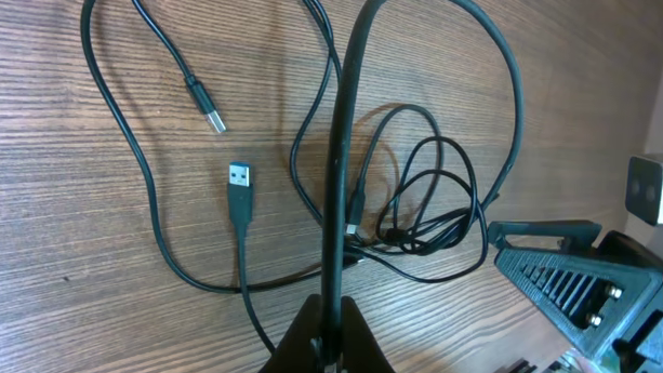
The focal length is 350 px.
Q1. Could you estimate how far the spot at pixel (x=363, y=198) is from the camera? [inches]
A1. Estimated at 10.8 inches.

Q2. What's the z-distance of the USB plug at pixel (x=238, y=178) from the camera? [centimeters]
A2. Somewhere near 21.0 centimeters.

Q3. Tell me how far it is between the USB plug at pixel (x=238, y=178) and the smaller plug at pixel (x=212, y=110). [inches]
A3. Around 1.6 inches, point to point.

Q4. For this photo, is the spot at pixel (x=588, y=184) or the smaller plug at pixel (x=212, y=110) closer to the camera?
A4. The smaller plug at pixel (x=212, y=110) is the nearer one.

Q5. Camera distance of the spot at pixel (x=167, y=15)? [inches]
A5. It's about 7.0 inches away.

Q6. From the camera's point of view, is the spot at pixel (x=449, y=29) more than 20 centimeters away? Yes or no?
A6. Yes

